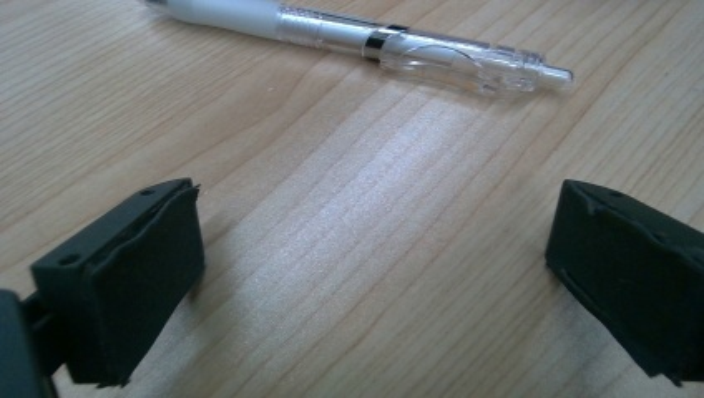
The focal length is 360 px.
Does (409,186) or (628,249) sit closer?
(628,249)

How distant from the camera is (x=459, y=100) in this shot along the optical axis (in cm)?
11.7

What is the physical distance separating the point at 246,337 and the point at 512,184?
8.4 cm

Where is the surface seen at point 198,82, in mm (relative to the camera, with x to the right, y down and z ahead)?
(-51, -39, 118)

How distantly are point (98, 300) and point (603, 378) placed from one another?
10.8cm

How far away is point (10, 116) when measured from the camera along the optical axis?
112 mm

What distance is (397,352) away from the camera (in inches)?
3.45

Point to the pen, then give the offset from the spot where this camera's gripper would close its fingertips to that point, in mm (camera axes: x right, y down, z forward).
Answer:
(374, 38), offset (-3, -53, 3)

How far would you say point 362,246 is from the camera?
0.098 metres

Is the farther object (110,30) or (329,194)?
(110,30)

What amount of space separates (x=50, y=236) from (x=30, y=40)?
0.249 ft

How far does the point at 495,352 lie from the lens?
8.8 centimetres

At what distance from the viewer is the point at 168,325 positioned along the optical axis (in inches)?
3.51

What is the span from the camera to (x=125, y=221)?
0.064 metres

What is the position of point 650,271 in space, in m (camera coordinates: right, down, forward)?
(0.051, 0.012, 0.061)

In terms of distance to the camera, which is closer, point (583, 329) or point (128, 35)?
point (583, 329)

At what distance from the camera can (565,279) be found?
0.280ft

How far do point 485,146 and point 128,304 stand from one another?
99mm
